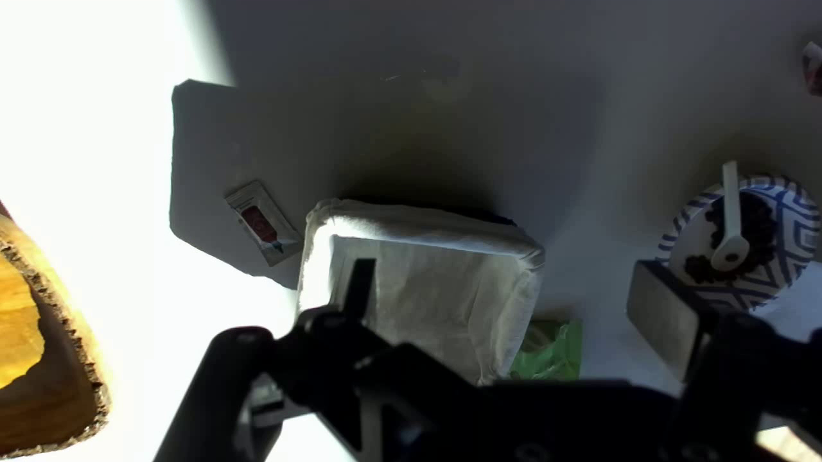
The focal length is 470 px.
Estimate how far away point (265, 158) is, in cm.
39.7
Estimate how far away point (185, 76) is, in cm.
36.6
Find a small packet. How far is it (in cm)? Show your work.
Pixel: (264, 222)
Edge pixels: (241, 189), (288, 256)
Apparent span = sqrt((288 - 241)^2 + (256 - 189)^2) = 82 px
Physical span: about 7.4 cm
Depth = focal length * physical span / apparent span = 470 * 7.4 / 82 = 42.4 cm
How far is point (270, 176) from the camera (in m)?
0.404
